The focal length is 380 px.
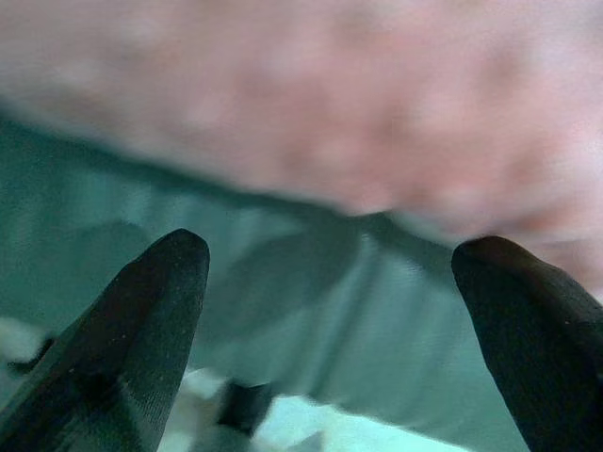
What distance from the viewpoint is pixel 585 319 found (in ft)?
0.202

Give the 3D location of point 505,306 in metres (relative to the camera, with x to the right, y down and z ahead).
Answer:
(0.041, 0.017, 0.078)

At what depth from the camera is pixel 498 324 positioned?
8.0 cm

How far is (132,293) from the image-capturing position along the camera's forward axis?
6.9cm

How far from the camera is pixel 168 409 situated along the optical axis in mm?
78

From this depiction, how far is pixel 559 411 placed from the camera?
0.064 meters

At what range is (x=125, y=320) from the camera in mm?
62

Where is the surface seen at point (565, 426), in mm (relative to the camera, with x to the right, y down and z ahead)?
(43, 33, 63)

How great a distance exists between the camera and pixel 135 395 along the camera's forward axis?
0.200ft

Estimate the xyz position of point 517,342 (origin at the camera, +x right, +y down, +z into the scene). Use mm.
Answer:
(41, 23, 74)

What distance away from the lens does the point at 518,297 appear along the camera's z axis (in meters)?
0.073

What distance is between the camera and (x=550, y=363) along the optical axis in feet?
0.210

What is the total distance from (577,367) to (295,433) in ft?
2.026

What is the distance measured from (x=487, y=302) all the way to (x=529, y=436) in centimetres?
2.6

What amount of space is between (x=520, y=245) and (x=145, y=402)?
8.2 centimetres

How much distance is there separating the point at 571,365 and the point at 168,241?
0.270 ft
